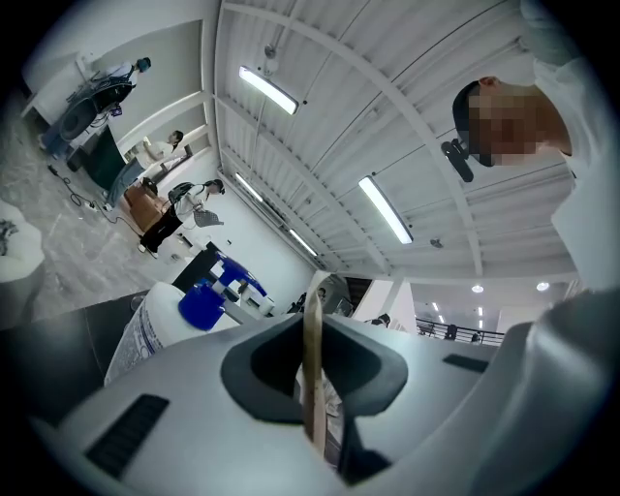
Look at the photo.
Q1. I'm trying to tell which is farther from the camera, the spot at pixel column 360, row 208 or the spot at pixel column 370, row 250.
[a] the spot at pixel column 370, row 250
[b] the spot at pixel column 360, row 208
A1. a

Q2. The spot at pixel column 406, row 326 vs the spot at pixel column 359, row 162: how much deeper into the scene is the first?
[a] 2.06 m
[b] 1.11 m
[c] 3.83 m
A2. a

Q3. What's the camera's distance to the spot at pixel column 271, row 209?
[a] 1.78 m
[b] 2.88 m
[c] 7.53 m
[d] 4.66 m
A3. d

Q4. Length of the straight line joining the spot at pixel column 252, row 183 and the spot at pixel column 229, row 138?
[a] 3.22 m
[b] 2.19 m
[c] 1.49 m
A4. c

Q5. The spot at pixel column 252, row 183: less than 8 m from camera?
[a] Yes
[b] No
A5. a

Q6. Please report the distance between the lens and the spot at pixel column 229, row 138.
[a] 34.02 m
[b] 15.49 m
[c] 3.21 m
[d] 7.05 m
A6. c

